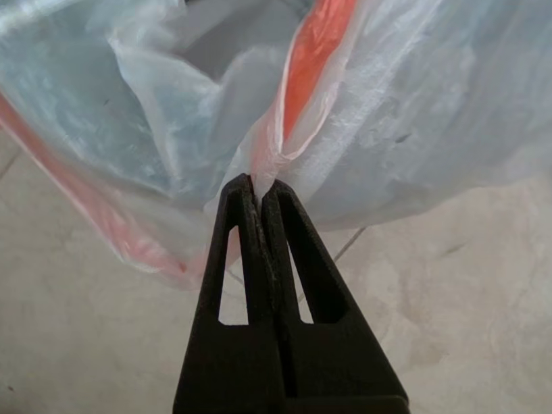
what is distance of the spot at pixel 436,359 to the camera 41.5 centimetres
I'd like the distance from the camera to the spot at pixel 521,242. 40.4 centimetres
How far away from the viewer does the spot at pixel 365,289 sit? 41.2 centimetres
